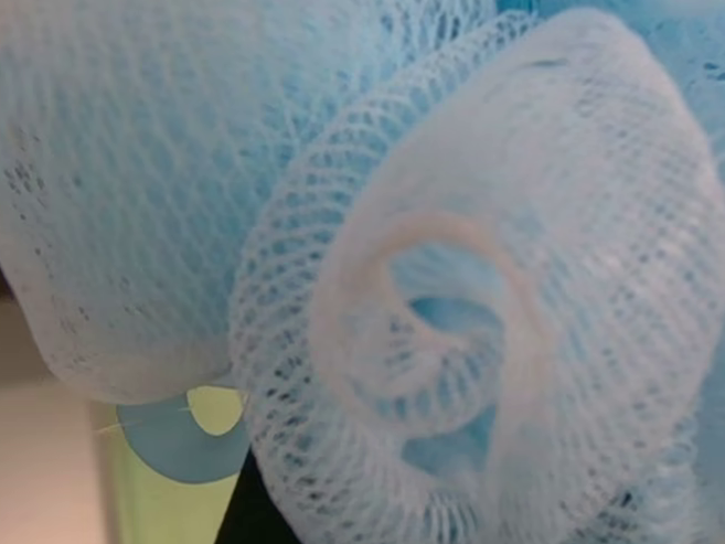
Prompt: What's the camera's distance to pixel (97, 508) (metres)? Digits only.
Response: 0.25

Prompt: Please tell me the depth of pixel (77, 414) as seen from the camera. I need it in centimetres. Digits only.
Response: 25

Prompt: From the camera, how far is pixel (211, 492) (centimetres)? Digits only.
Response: 25

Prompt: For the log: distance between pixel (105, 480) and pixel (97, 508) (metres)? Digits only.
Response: 0.01

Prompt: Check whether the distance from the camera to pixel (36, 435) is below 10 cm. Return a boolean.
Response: False

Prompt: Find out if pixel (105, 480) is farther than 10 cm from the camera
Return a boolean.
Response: True

